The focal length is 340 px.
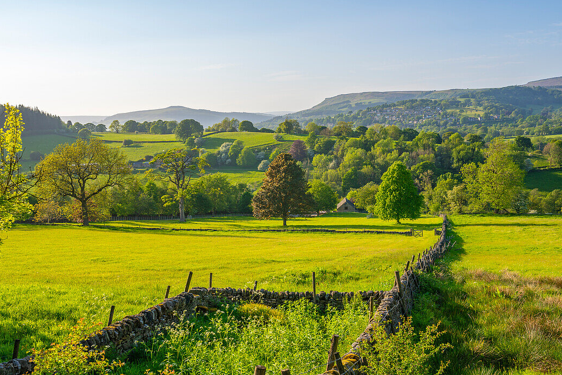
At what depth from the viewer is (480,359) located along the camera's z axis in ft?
26.3

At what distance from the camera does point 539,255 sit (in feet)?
86.5

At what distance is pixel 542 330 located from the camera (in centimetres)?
891

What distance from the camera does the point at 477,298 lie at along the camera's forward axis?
1207cm

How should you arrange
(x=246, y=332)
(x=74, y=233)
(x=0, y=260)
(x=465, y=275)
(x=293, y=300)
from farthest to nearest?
(x=74, y=233) → (x=0, y=260) → (x=465, y=275) → (x=293, y=300) → (x=246, y=332)

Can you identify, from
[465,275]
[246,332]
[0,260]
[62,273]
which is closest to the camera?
[246,332]

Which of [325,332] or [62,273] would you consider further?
[62,273]

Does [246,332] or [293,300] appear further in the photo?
[293,300]

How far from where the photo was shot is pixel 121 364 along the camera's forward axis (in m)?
5.97

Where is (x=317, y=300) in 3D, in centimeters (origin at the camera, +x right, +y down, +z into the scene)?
(138, 423, 1276)

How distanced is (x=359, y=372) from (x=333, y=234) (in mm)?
43238

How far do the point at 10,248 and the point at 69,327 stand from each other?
91.5 feet

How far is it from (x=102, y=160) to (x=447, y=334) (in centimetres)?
5668

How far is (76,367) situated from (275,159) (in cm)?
6147

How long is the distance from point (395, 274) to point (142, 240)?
36.9m

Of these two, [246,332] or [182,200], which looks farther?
[182,200]

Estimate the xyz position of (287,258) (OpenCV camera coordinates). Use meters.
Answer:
(0.51, 5.61, 26.85)

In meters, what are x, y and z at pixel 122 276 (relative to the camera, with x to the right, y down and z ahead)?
(-9.41, 5.27, 20.19)

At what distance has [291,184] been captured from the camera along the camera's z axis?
6360cm

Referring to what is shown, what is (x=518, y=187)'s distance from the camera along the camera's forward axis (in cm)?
6315

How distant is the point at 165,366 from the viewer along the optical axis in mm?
7750

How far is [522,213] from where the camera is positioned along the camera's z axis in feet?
216

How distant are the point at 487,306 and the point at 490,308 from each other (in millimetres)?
260
